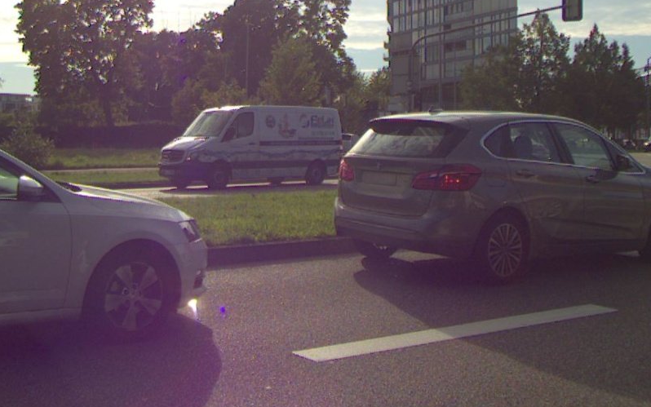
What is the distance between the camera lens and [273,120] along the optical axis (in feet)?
75.6

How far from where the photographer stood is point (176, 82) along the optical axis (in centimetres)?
7442

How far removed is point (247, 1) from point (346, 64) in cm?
1148

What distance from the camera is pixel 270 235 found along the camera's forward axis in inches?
350

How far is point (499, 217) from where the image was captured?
7.85 m

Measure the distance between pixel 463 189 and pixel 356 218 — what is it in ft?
3.55

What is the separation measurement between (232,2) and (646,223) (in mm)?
71946

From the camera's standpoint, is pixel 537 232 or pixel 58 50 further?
pixel 58 50

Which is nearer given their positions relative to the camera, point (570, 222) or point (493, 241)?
point (493, 241)

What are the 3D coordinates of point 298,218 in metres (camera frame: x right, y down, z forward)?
(-0.34, 0.17, 9.82)

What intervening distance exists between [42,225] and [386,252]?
4.91 meters

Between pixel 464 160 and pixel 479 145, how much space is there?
181 cm

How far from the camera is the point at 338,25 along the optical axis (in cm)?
7234

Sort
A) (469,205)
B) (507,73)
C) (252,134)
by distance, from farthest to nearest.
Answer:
1. (507,73)
2. (252,134)
3. (469,205)

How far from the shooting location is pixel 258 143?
22643mm

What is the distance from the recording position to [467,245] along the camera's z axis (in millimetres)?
7742

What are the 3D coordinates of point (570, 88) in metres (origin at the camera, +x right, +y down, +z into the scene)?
(23.28, -10.88, 82.12)

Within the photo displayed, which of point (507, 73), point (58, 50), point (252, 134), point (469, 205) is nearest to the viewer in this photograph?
point (469, 205)

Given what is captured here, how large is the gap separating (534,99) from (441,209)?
7594cm

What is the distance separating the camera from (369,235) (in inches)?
321

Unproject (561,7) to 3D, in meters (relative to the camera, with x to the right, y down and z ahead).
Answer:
(8.14, -6.61, 29.28)

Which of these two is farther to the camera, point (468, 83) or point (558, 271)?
point (468, 83)

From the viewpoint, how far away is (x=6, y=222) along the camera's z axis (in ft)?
15.2
